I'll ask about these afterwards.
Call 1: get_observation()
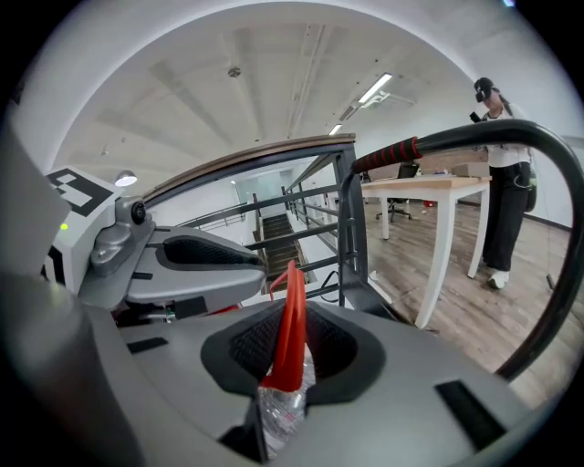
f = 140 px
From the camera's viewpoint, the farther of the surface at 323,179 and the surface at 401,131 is the surface at 323,179.
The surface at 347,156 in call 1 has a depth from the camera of 58 cm.
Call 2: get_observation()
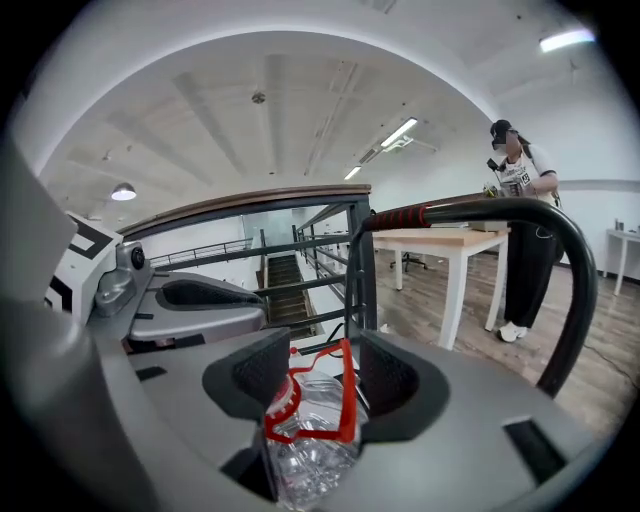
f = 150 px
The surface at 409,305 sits 144 cm from the camera.
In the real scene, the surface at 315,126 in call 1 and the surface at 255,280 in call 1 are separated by 659 cm, point to point.
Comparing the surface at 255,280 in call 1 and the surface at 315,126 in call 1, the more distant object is the surface at 315,126 in call 1.
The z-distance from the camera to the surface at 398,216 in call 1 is 251 cm.
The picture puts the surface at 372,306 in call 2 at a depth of 76 cm.
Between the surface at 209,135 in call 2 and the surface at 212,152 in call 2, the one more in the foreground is the surface at 209,135 in call 2.
